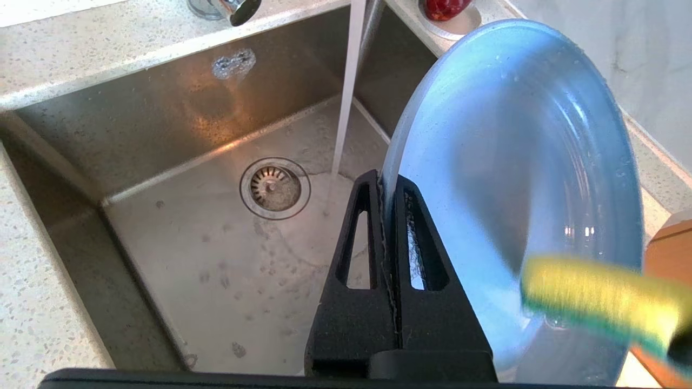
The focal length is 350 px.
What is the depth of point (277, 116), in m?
0.590
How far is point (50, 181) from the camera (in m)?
0.363
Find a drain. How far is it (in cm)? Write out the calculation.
Location: (274, 182)
Edge pixels: (240, 188), (310, 188)
Span in pixels = 310 − 240 = 70 px
True span ≈ 10.8 cm
Depth = focal length × true span / span in pixels = 350 × 10.8 / 70 = 54.0 cm
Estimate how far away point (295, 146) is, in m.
0.596
